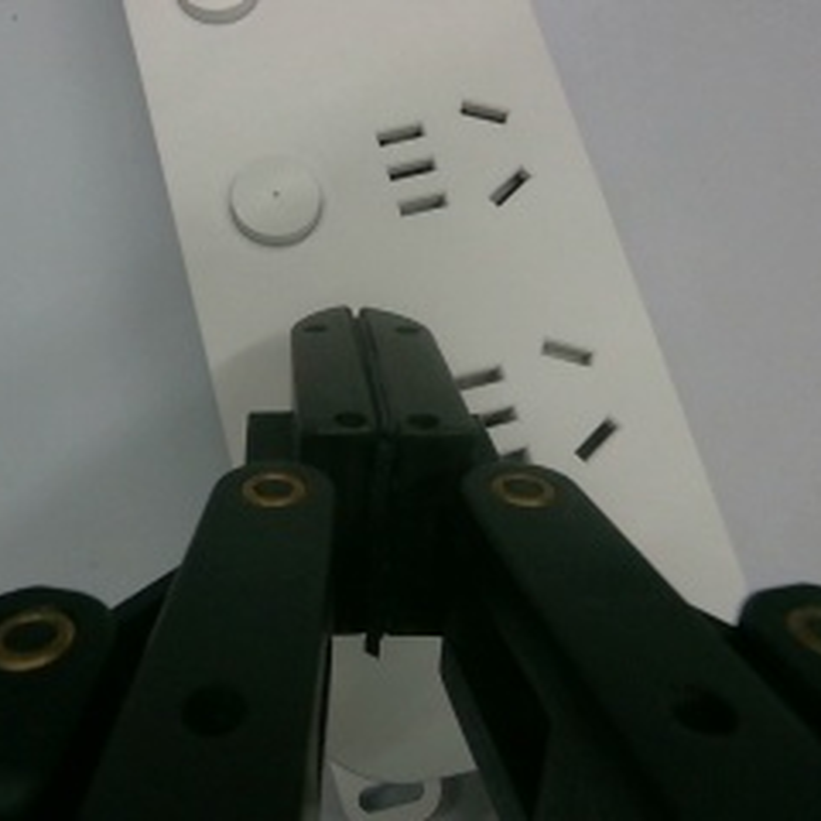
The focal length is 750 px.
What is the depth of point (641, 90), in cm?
16.1
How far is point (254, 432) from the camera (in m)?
0.095
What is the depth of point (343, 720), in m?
0.098
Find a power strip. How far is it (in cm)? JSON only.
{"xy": [381, 179], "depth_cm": 12.3}
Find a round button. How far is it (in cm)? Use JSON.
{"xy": [275, 196], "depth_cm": 12.1}
